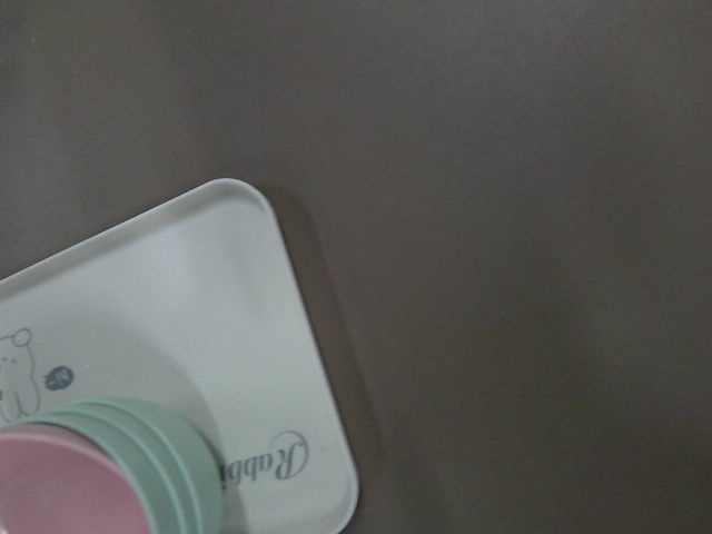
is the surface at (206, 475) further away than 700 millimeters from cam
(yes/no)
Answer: No.
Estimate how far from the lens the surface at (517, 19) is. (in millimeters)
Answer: Roughly 266 millimeters.
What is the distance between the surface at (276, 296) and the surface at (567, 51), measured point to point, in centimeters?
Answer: Roughly 20.7 centimeters.
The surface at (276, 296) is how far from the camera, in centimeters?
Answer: Roughly 31.2 centimeters.
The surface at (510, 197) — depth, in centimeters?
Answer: Roughly 27.0 centimeters.
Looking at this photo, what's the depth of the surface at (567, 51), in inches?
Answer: Roughly 10.2 inches.
